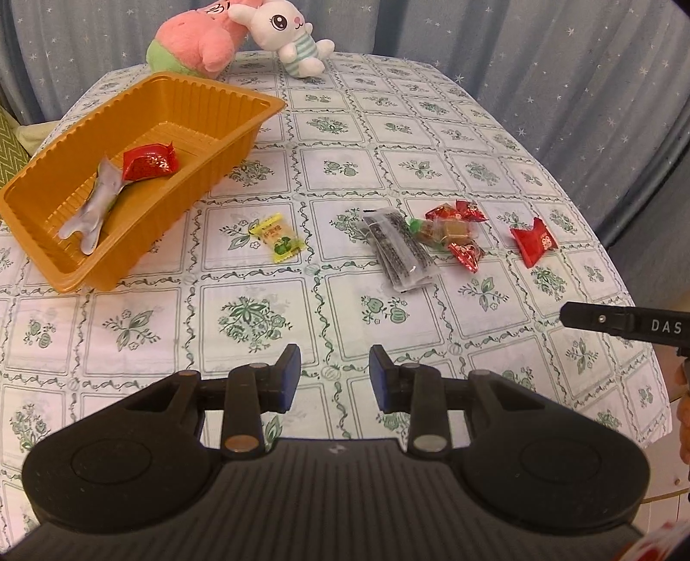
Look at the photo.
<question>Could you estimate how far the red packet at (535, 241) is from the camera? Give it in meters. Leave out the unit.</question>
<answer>0.301</answer>
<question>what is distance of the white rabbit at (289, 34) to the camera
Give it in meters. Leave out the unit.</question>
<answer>0.405</answer>
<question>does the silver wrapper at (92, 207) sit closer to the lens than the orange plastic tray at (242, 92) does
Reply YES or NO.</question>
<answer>YES</answer>
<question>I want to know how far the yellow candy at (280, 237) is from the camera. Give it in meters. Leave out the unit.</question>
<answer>0.268</answer>
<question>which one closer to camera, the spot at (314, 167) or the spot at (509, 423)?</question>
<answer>spot at (509, 423)</answer>
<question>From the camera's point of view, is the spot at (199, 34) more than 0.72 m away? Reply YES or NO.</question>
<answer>NO</answer>
